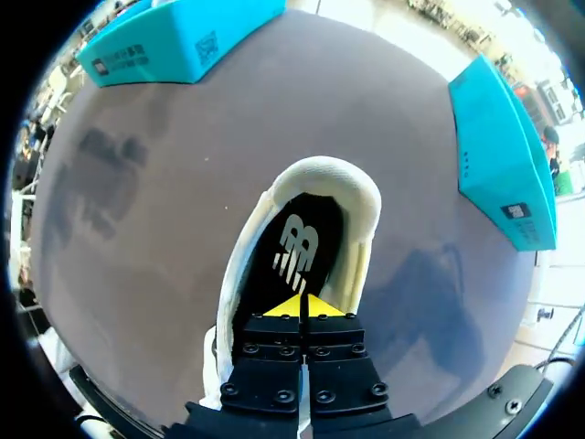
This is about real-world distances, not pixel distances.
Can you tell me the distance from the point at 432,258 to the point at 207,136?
306mm

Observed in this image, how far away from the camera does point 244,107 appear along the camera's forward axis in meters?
0.18

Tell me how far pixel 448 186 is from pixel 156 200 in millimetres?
374

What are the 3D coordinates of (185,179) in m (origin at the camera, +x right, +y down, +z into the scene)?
(-0.126, -0.047, 0.169)

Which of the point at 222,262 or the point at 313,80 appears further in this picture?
the point at 313,80

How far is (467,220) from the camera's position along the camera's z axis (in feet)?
0.73

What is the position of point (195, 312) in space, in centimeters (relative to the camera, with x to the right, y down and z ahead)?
(-11.3, 9.0, 16.0)

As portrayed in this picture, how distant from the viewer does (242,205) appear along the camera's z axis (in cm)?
17.7

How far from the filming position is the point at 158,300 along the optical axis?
154 mm

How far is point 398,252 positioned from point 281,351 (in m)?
0.18

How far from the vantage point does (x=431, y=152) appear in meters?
0.22

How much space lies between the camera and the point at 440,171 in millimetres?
219

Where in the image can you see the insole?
(297, 251)

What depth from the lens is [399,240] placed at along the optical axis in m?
0.20

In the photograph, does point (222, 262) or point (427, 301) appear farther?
point (427, 301)

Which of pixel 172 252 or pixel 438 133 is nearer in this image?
pixel 172 252

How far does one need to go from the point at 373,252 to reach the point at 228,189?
0.16 meters

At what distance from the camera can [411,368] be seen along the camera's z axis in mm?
190
